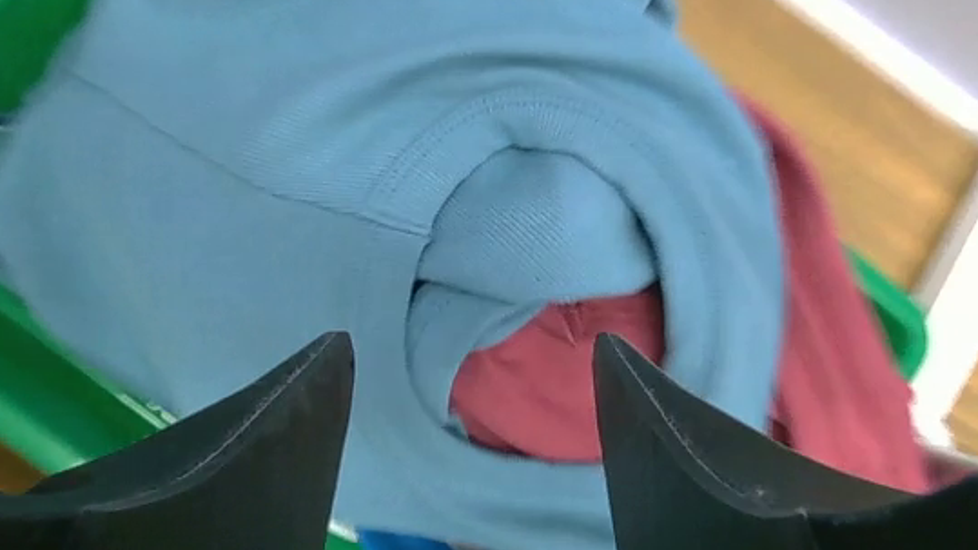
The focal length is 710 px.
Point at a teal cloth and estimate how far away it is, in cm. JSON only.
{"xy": [329, 111], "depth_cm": 21.9}
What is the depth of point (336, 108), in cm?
22.0
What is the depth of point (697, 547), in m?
0.07
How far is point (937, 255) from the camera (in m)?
0.36
